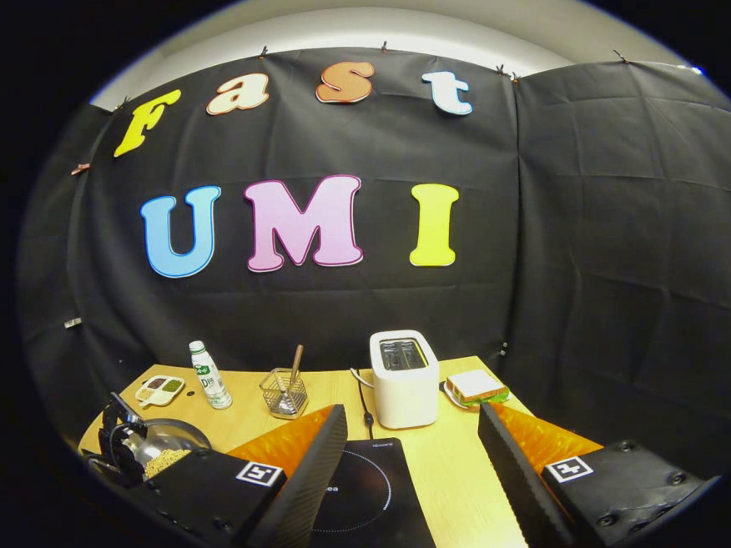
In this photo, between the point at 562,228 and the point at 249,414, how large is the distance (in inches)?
44.16

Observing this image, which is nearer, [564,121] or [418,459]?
[418,459]

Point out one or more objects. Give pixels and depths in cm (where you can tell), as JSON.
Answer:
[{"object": "pot", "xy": [160, 443]}, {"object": "sandwich", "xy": [476, 387], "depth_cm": 50.1}, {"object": "cooktop", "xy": [367, 500]}]

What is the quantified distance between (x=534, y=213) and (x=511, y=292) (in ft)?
1.181

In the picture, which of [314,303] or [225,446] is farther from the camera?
[314,303]

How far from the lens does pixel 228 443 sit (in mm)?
406

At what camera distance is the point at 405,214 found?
0.827 meters

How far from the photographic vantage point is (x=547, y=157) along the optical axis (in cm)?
71.5

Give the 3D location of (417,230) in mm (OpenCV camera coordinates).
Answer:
(165, -160, 840)

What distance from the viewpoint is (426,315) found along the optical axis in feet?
2.945

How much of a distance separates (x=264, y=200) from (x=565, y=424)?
1.387 metres

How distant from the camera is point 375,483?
0.915 feet

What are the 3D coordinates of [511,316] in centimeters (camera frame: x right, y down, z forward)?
(57.5, 18.9, 93.8)

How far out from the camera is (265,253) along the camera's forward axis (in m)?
0.809

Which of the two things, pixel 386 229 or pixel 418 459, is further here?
pixel 386 229

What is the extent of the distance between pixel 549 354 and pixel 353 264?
78.7 cm

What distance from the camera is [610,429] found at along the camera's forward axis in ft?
1.460

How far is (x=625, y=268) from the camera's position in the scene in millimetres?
499
